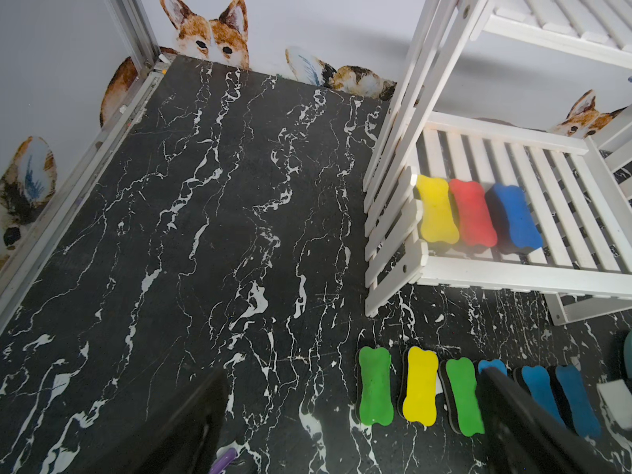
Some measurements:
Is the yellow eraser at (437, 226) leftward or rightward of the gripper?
Right.

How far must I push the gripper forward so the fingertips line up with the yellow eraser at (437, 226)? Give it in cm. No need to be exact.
15 centimetres.

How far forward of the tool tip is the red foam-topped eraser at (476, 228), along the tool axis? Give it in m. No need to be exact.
0.16 metres.

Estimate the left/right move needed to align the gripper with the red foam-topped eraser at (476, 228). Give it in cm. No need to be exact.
11 centimetres to the right.

